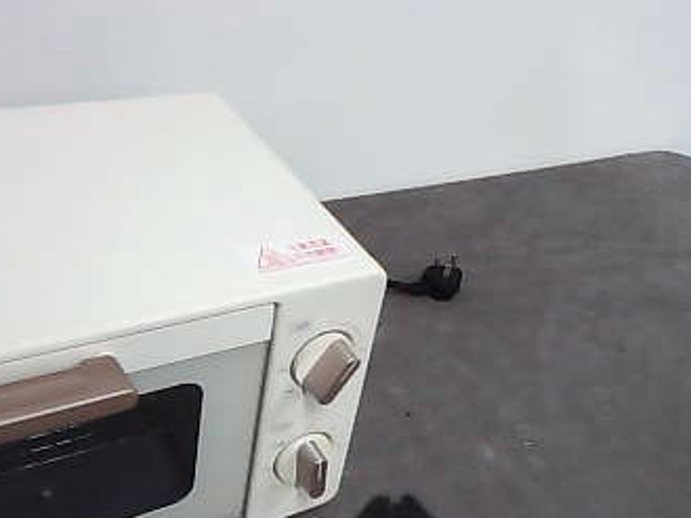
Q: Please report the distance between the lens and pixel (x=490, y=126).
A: 39.2 in from the camera.
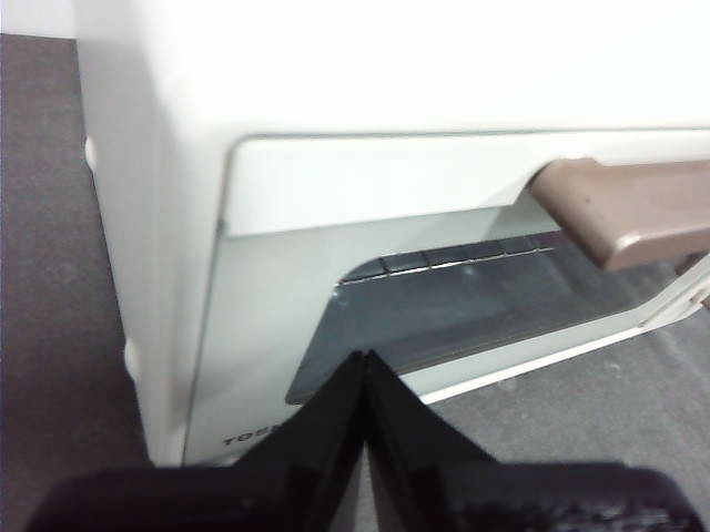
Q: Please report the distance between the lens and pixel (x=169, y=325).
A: 4.6 in from the camera.
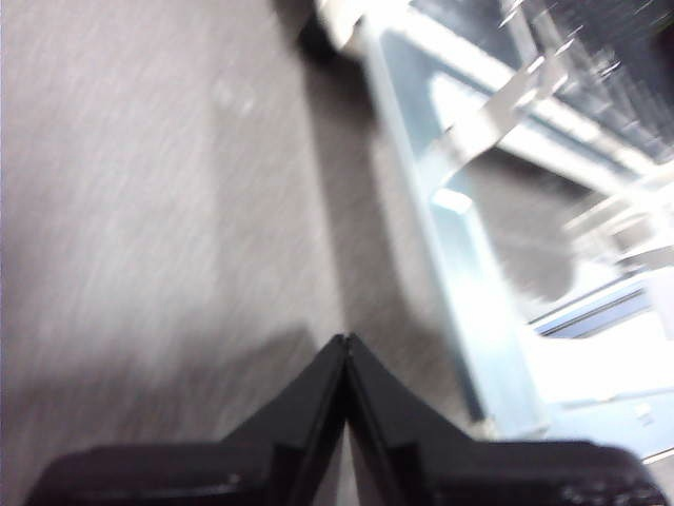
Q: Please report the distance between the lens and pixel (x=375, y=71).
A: 6.5 in from the camera.
